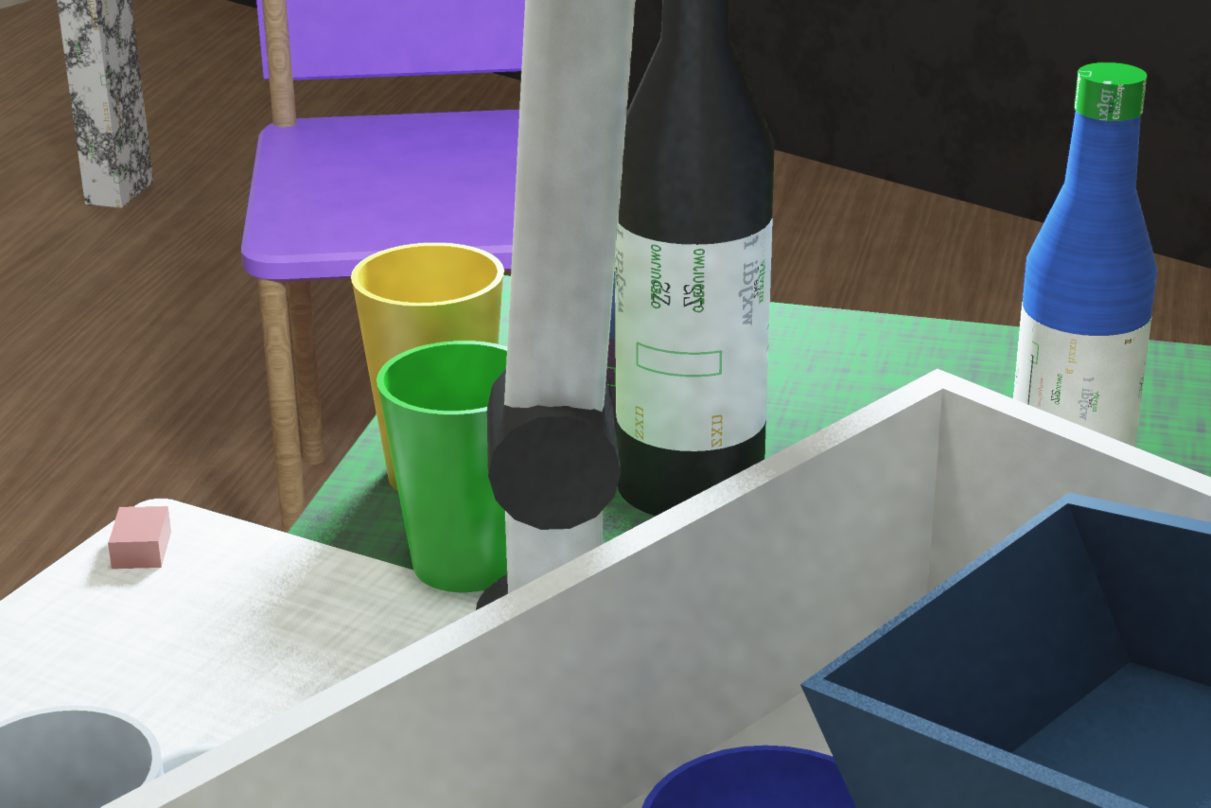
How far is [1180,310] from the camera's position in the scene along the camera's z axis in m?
3.046

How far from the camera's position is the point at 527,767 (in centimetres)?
77.8

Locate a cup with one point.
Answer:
(446,461)

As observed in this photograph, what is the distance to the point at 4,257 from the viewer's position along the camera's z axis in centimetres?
326.0

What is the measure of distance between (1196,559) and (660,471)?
14.21 inches

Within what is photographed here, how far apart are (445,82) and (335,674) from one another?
3.155 metres

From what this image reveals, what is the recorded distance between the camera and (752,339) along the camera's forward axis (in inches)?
39.30

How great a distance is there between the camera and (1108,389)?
96.5cm

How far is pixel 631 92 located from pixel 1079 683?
3.121 m

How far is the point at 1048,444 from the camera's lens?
86.4cm

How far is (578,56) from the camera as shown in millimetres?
768

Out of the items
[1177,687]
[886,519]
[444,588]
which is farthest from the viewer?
[444,588]

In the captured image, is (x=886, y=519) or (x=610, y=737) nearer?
(x=610, y=737)

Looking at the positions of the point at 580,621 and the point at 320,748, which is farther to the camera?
the point at 580,621

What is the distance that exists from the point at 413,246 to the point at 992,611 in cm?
41.6

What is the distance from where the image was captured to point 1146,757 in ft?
2.360

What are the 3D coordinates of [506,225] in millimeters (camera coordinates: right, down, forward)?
(-104, -188, 2179)

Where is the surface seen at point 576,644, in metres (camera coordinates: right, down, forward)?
(-0.011, 0.090, 0.774)
